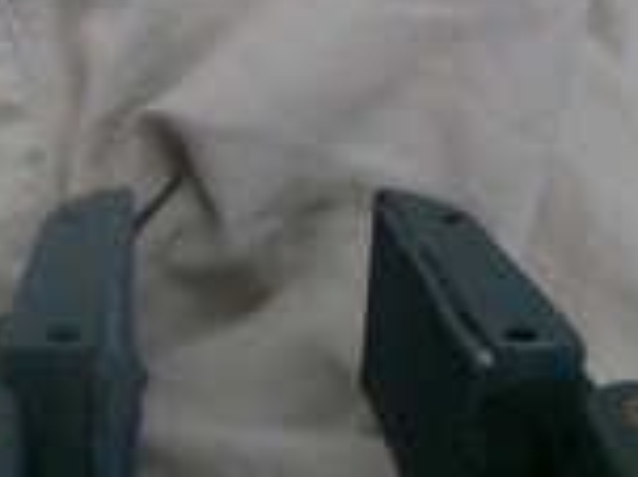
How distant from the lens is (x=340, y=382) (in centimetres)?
10.6

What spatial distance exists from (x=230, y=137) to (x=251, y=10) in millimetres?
37

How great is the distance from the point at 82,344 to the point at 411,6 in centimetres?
10.9

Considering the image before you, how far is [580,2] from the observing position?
19.1cm

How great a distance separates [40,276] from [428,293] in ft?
0.115

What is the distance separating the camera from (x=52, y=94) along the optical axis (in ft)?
0.385

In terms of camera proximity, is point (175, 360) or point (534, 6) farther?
point (534, 6)

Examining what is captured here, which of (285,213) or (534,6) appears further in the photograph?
(534,6)

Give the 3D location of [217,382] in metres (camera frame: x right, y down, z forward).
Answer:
(-0.012, 0.016, 0.102)

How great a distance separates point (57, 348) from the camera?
0.231ft

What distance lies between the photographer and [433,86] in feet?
0.511

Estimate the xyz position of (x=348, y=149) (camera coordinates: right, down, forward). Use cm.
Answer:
(0.4, -1.3, 13.5)

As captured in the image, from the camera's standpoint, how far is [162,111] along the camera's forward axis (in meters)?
0.117

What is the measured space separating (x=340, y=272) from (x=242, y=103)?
0.026m

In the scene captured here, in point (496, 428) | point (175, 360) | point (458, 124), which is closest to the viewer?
point (496, 428)

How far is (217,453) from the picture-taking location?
9.5cm

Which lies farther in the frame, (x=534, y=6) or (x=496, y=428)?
(x=534, y=6)

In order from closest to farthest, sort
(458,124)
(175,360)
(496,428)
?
(496,428), (175,360), (458,124)

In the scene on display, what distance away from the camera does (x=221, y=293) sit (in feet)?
0.366

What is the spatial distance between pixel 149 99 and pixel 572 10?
10.0 cm

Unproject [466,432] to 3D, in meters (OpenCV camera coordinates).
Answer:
(0.012, 0.016, 0.078)

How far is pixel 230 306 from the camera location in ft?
0.366

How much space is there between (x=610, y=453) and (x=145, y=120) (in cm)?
7.2
